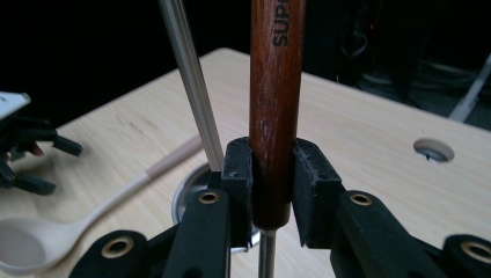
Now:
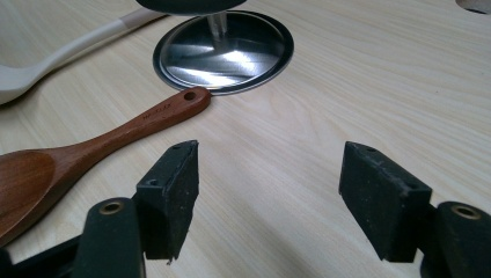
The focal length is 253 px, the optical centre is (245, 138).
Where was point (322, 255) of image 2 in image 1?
out of view
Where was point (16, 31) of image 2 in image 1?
[62, 176]
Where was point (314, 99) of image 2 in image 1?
[303, 258]
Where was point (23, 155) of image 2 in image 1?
out of view
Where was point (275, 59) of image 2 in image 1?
hidden
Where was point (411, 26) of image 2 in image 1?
[380, 173]
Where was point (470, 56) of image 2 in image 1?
[427, 209]
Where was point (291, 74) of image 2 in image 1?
[284, 230]
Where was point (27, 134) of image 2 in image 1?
out of view
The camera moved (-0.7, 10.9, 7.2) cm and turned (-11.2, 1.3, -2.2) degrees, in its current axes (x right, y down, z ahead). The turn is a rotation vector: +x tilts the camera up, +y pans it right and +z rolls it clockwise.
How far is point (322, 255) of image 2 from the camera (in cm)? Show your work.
Match in image 1: out of view, so can't triangulate
Depth ≈ 14.3 cm
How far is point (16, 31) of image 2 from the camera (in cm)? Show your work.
Match in image 1: (62, 176)
Lens distortion: small
Without the rotation = (62, 176) rotated by (11.2, -1.3, 2.2) degrees = (54, 119)
Parallax in y = 119 − 31 = 88 px
Pixels from centre = 119 − 138 = -19 px
Depth = (focal length × move down − pixels from centre × move ahead) / parallax = (253 × 10.9 − (-19) × 7.2) / 88 = (2757.7 − (-136.8)) / 88 = 2894.5 / 88 = 32.9 cm
